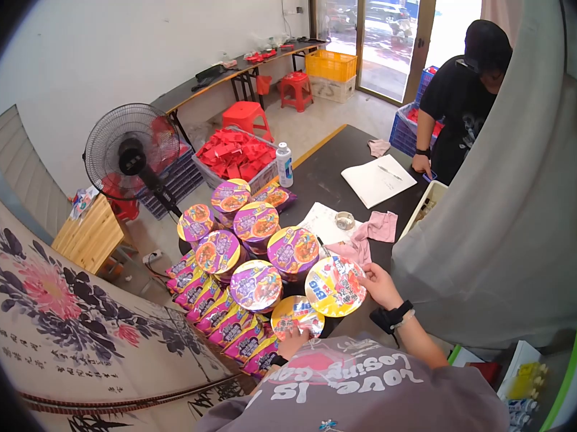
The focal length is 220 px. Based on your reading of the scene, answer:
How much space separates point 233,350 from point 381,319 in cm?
40.9

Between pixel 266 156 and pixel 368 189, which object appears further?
pixel 266 156

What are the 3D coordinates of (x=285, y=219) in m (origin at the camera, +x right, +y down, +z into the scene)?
(-0.013, 0.013, 0.852)

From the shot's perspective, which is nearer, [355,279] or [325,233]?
[355,279]

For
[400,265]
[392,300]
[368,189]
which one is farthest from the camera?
[368,189]

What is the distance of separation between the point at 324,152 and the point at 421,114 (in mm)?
514

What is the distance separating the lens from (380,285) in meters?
0.433

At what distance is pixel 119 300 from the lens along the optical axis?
1.932 ft

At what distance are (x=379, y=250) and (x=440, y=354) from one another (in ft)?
1.603

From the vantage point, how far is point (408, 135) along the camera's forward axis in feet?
5.673

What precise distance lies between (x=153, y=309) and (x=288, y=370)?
0.823 meters

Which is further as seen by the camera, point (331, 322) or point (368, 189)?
point (368, 189)

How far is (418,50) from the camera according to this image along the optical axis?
1.596m

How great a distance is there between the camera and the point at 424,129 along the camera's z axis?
81.3 centimetres

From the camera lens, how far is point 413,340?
1.131ft

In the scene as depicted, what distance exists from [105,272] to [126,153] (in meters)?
1.154

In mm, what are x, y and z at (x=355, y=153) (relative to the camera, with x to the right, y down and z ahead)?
(319, -305, 1005)

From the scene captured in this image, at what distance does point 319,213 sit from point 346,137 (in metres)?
0.489

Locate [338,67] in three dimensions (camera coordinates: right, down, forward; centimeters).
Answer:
(58.8, -182.1, 220.9)

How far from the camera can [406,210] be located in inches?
32.16

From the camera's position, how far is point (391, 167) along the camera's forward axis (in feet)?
3.080

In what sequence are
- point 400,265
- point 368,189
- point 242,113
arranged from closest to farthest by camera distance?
point 400,265 < point 368,189 < point 242,113

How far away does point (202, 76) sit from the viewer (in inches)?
71.15
